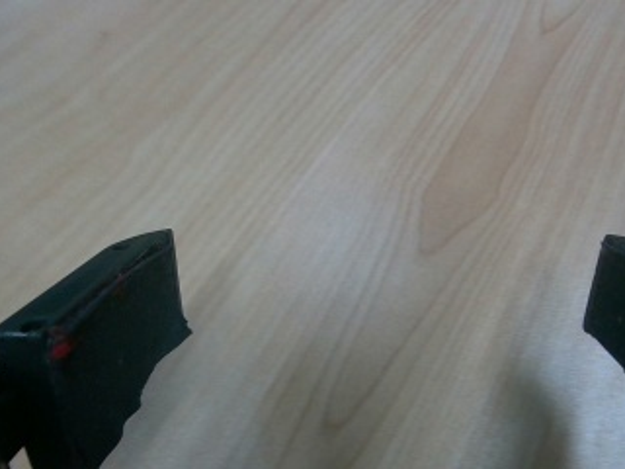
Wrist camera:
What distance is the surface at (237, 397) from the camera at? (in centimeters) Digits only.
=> 12.0
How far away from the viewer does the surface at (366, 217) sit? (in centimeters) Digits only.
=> 14.5
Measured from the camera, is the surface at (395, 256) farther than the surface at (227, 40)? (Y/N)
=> N.
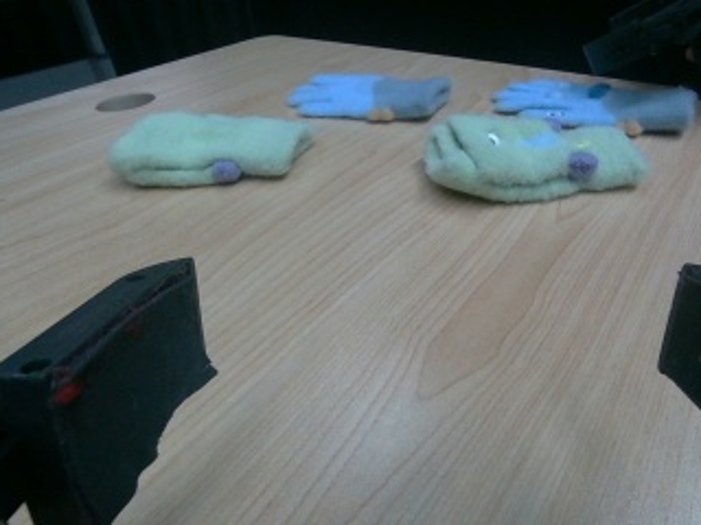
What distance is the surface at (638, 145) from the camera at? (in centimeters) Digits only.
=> 28.8
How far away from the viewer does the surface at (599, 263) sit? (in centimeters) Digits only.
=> 19.9
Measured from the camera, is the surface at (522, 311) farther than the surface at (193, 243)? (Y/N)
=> N.
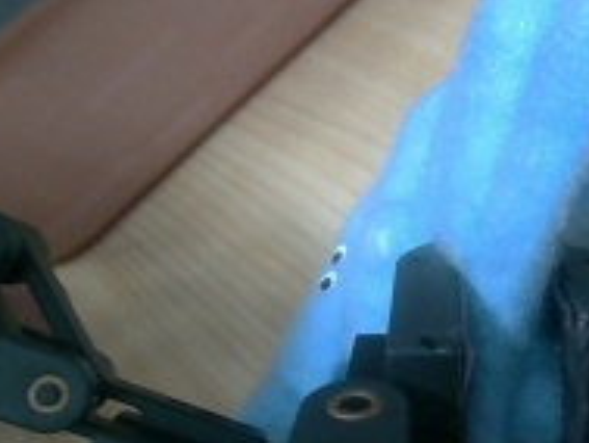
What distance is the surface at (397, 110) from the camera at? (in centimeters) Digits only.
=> 22.7
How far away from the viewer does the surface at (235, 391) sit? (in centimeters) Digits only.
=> 19.2
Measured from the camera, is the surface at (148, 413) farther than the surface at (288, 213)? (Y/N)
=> N.
